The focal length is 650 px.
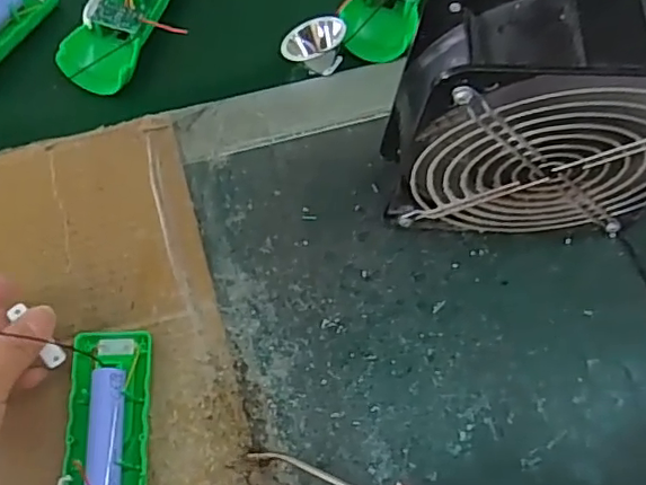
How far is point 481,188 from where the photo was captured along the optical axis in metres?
0.354

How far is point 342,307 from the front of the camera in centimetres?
38.2

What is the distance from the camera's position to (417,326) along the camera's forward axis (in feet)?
1.250

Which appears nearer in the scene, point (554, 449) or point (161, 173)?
point (554, 449)

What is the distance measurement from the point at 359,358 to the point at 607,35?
0.649 feet

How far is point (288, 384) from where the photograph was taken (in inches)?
14.25

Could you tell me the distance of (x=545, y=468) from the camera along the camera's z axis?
1.161 ft

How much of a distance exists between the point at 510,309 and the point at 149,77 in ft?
2.044

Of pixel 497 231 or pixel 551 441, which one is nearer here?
pixel 551 441

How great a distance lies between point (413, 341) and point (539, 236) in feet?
0.328

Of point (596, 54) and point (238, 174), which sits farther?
point (238, 174)

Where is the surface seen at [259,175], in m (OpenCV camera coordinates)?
(-0.041, -0.042, 0.409)

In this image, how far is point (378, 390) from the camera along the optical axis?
0.366 meters

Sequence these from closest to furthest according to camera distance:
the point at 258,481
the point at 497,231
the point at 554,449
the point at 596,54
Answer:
1. the point at 596,54
2. the point at 258,481
3. the point at 554,449
4. the point at 497,231

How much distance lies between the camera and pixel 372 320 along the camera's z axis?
1.248ft

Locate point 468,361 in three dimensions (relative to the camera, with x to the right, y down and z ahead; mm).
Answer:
(80, 68, 375)

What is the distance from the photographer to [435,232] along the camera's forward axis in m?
0.402

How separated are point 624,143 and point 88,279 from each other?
288 millimetres

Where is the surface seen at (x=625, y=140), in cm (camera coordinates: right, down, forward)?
(13.3, -4.5, 31.0)

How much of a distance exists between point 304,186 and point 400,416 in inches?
5.85

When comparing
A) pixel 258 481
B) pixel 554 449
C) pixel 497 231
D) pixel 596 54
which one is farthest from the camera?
pixel 497 231

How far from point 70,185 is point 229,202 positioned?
0.328ft

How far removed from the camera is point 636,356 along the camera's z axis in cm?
38.0
